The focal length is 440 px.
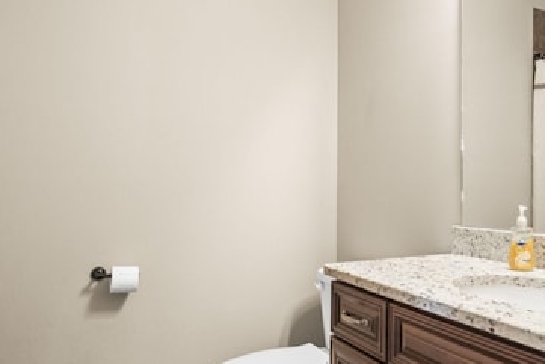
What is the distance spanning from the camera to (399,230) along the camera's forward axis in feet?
6.36

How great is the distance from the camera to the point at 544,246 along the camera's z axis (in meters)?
1.25

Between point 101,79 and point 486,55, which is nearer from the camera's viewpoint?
point 486,55

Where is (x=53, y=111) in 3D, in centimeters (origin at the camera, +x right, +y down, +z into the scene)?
(-86, -29, 197)

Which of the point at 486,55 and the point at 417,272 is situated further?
the point at 486,55

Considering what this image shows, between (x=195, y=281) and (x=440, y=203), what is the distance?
1190mm

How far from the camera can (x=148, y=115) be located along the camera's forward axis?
2.09 metres

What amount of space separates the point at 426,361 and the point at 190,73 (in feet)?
5.47

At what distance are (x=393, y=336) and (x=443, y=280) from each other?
21 cm

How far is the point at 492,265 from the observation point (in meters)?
1.37

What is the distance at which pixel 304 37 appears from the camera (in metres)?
2.38

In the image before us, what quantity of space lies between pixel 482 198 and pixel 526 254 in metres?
0.33

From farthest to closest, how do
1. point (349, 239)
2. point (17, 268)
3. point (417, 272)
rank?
point (349, 239), point (17, 268), point (417, 272)

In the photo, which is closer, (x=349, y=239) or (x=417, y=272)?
(x=417, y=272)

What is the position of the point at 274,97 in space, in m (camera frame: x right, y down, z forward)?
(0.03, -0.44, 2.31)

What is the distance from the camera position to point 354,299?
1.24 m

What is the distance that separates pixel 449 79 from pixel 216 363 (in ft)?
5.55

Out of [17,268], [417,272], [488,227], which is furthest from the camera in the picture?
[17,268]

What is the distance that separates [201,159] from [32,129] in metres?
0.66

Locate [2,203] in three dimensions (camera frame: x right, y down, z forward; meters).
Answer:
(-1.01, 0.08, 1.92)

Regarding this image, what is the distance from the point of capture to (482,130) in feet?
5.01

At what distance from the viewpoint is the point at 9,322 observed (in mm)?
1927

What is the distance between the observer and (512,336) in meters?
0.73
